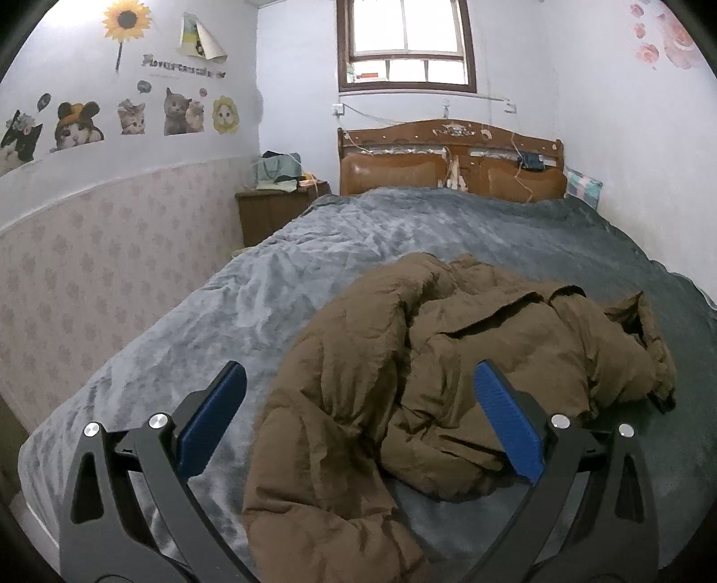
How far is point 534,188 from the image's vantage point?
5.371 feet

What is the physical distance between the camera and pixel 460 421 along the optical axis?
0.263 m

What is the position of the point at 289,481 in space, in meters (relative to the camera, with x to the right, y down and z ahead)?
(-0.054, 0.147, 0.183)

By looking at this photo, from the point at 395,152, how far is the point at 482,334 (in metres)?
2.161

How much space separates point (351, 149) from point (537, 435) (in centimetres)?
246.4

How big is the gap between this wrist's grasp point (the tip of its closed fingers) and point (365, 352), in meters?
0.186

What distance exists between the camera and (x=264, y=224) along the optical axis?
6.961 ft

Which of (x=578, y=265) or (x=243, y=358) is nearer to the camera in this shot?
(x=243, y=358)

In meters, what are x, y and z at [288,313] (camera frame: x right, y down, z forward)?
(-0.152, 0.034, 0.608)

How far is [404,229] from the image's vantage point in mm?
1186

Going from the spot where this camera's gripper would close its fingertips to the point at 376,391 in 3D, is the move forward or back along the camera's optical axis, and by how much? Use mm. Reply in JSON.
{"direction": "forward", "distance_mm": 161}

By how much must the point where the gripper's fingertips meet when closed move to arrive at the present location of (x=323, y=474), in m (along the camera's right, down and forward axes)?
(-0.028, 0.114, 0.069)

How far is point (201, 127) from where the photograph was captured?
1.407 m

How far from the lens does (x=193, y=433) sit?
0.074 metres

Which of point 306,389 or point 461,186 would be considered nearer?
point 306,389

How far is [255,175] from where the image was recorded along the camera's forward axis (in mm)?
2158

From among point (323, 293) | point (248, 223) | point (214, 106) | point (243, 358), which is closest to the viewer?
point (243, 358)

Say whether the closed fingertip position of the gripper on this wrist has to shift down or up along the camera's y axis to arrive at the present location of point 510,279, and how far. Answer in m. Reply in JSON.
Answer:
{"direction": "up", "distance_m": 0.077}

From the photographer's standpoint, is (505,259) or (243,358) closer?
(243,358)

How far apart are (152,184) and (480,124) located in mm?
2305

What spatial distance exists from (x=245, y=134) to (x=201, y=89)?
63.8 centimetres

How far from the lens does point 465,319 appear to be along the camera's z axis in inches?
12.77

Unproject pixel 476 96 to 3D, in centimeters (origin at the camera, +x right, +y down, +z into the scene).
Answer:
(95.1, -159.9, 162.6)

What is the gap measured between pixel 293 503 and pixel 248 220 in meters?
2.247

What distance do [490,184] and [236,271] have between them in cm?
185.3

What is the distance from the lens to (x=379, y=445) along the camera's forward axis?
0.275 metres

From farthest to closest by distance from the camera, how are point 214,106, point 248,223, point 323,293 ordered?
point 248,223, point 214,106, point 323,293
